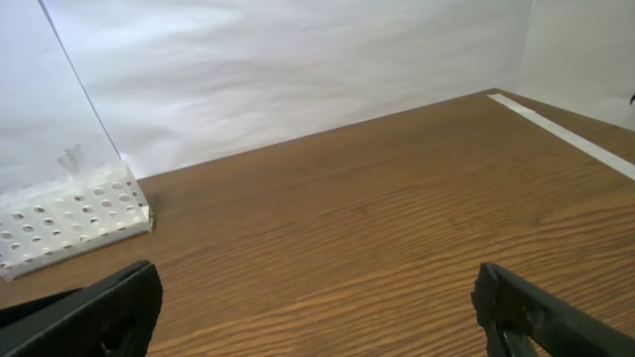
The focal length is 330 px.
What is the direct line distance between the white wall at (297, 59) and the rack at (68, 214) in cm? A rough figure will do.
The actual distance between the white wall at (297, 59) and the rack at (68, 214) is close to 42 cm.
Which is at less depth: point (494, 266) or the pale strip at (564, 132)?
Looking at point (494, 266) and the pale strip at (564, 132), what sits nearer the lens is point (494, 266).
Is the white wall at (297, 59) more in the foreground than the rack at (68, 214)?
No
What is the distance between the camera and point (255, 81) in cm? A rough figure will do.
The image puts point (255, 81) at a depth of 58 cm.
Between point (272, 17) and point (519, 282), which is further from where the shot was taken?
Looking at point (519, 282) and point (272, 17), the one further back is point (272, 17).
